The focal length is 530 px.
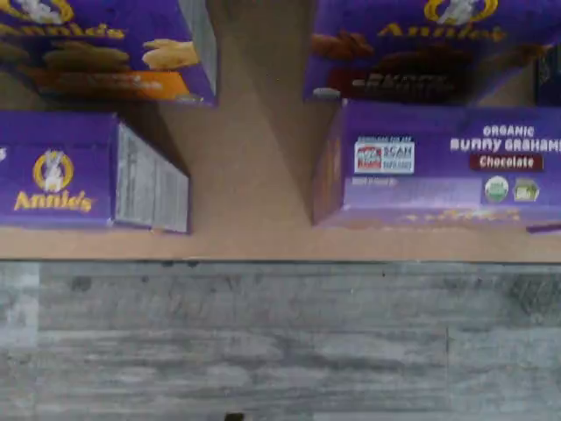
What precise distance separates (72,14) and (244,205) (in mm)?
198

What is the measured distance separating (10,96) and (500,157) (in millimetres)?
379

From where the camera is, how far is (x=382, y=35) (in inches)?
11.51

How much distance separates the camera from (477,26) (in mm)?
276

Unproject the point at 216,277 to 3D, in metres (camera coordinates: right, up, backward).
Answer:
(-0.066, -0.053, -0.487)

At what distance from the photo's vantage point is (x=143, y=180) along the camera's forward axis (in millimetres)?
267

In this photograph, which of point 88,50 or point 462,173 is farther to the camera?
point 88,50

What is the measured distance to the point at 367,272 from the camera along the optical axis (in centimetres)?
49.1

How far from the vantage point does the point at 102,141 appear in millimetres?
219

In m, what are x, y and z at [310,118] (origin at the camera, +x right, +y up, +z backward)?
(0.018, 0.082, -0.428)

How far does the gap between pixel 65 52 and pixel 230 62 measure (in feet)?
0.48

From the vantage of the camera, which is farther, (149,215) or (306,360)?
(306,360)

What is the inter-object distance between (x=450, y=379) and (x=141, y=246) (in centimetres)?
29.9

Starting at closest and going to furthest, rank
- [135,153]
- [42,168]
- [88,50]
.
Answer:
[42,168] → [135,153] → [88,50]

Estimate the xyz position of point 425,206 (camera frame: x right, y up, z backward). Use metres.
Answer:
(0.058, 0.006, -0.222)

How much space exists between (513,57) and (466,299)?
24.6 cm

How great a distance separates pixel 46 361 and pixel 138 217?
0.961 feet

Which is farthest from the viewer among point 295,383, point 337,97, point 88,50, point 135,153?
point 295,383

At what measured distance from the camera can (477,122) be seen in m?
0.22

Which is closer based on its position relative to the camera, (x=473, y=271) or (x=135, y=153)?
(x=135, y=153)

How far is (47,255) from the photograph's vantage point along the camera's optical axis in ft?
1.37

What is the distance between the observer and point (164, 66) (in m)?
0.33

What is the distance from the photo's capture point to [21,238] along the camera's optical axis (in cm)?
41.5
